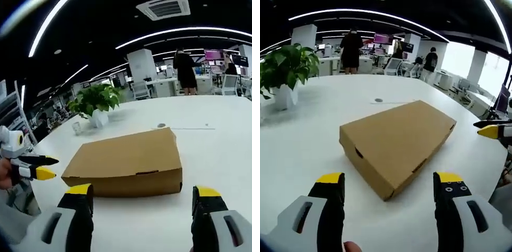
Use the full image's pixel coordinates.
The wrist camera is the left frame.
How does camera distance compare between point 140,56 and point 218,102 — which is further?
point 140,56

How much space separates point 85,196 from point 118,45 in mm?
4738

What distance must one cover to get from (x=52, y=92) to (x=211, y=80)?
6967 mm

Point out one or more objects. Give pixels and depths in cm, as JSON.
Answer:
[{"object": "box", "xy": [127, 162], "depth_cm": 21.5}]

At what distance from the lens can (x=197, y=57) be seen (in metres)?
4.08

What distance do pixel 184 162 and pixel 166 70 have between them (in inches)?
217.27

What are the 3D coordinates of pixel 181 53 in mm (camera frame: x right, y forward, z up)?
(1178, 1945, 1739)

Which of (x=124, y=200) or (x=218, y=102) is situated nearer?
(x=124, y=200)

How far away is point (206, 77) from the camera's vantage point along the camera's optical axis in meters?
1.95

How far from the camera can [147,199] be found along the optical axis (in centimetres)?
20.6

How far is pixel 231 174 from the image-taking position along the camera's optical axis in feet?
0.51

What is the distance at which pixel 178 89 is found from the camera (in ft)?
9.30

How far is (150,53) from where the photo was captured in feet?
16.07

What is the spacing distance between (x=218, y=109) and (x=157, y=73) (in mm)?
5432

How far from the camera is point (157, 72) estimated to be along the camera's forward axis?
523.6 centimetres

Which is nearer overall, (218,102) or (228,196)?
(228,196)

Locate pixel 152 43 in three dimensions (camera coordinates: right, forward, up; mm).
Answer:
(1077, 4068, 3949)

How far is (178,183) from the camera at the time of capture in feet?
0.57
